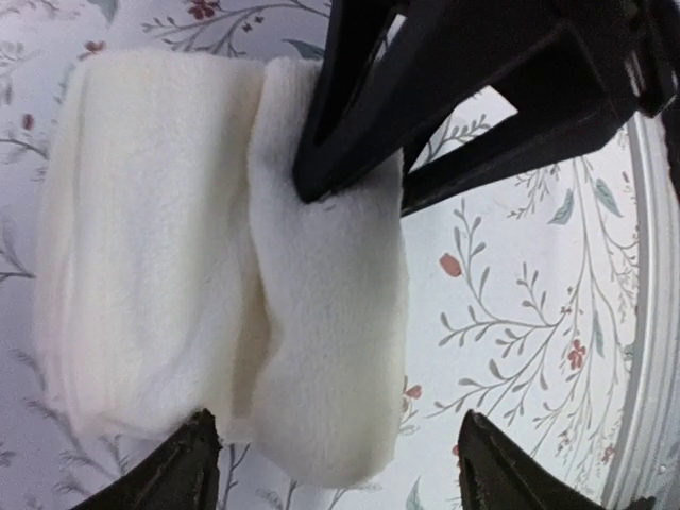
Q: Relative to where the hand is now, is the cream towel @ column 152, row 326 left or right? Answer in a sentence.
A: The side of the gripper that the cream towel @ column 152, row 326 is on is the left.
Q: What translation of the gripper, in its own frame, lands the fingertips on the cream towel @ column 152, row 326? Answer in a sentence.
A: In the end effector's own frame, reaching the cream towel @ column 152, row 326 takes a move of 5.5 cm left, 2.6 cm up and 1.4 cm forward.
